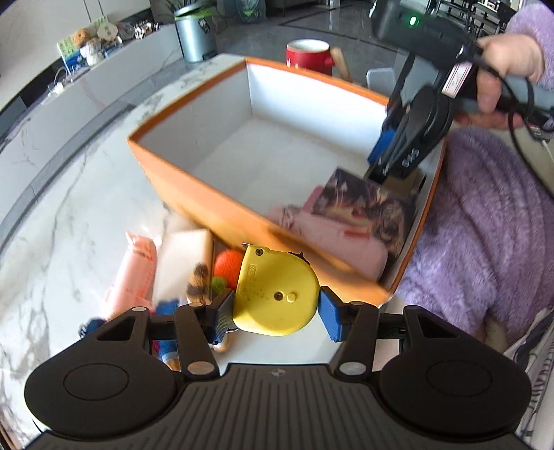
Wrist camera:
What's the depth of the surface at (x=322, y=12) in this frame? Tell me briefly.
It's roughly 226.4 cm from the lens.
What's the camera depth reading for the surface at (x=418, y=313)? Tell me briefly.
Close to 8.4 cm.
From where the camera is, is the surface at (x=349, y=104) the more distant one compared to the surface at (x=124, y=59)? Yes or no?
no
ok so the surface at (x=172, y=75) and the surface at (x=361, y=155), which one is further away from the camera in this shot
Tell me briefly.
The surface at (x=172, y=75), by depth.
Please tell me the depth of the surface at (x=86, y=167) as seen from the camera. Tell me briefly.
It's roughly 38.3 cm from the lens.
Any idea how far the surface at (x=349, y=104) is from the surface at (x=361, y=155)? Tell me briefly.
approx 8.0 cm
